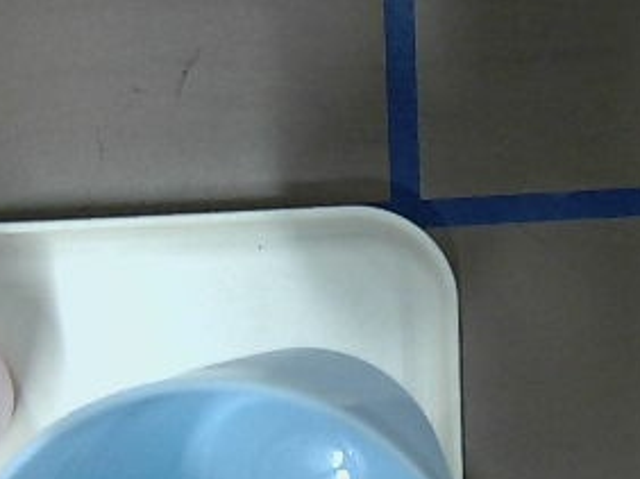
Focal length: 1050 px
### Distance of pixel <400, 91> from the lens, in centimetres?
34.6

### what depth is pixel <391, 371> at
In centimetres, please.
36.3

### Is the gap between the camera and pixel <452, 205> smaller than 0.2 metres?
No

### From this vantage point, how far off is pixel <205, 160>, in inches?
13.9

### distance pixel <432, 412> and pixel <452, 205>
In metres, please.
0.072

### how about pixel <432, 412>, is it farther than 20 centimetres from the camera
Yes

